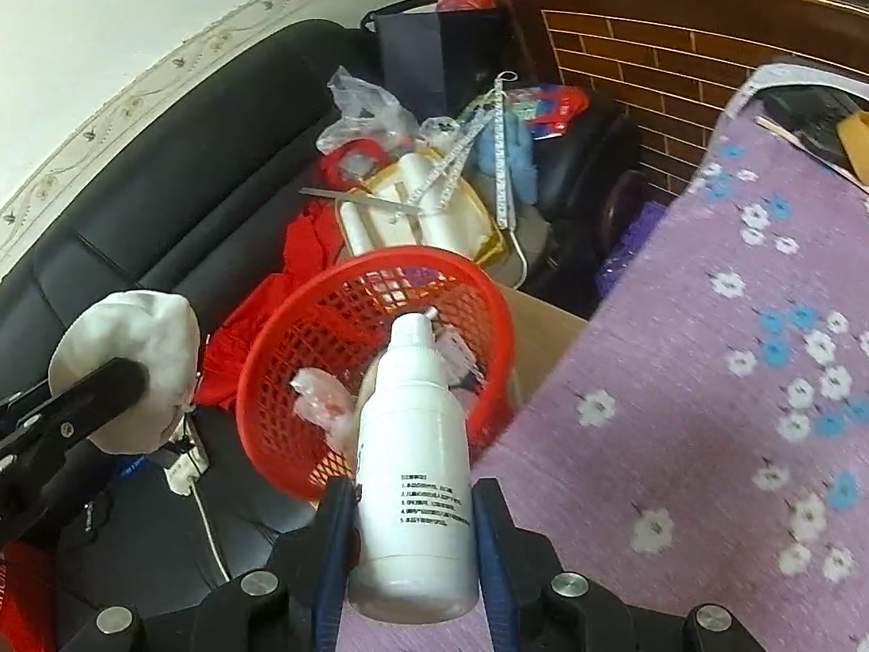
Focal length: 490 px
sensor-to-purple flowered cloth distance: 218 millimeters.
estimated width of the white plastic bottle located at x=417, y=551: 27 millimeters.
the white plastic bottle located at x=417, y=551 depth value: 95 millimeters.
